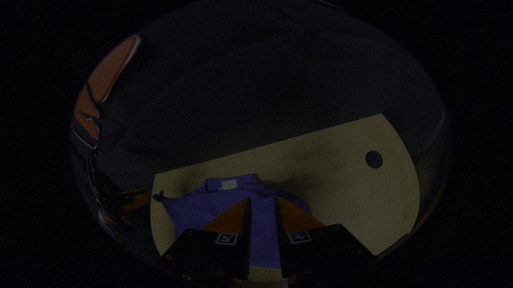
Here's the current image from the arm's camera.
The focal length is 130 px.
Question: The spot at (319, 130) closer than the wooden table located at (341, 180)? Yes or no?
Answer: no

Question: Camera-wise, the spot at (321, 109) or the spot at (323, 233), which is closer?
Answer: spot at (323, 233)

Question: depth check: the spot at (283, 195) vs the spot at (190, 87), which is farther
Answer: spot at (283, 195)

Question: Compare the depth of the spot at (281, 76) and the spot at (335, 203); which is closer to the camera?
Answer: spot at (281, 76)

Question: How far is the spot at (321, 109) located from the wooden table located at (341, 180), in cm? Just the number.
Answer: 19.5

